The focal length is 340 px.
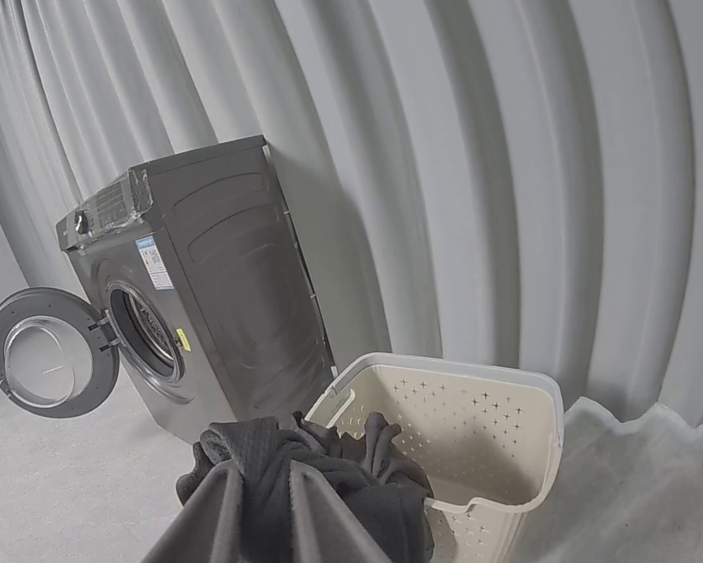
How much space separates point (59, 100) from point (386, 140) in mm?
1611

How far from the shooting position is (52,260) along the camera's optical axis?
2.055 m

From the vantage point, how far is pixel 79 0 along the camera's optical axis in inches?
33.24

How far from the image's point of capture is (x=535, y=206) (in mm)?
656

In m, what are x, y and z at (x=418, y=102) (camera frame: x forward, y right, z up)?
(0.681, 0.156, 0.373)

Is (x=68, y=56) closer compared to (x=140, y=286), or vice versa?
(x=140, y=286)

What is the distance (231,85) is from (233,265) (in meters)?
0.563

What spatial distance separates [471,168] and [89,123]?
1.524 metres

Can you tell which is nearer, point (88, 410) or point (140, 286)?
point (140, 286)

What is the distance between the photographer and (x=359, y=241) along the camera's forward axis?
0.924 metres

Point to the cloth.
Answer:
[358, 504]

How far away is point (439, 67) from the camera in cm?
59.4

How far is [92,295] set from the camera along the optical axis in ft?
2.681

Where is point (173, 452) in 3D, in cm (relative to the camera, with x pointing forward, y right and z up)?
(95.7, -57.7, -59.6)

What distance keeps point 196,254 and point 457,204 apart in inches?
21.87

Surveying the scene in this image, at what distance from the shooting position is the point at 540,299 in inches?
28.62

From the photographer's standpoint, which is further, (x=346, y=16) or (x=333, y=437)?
(x=346, y=16)

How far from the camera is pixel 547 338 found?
747mm
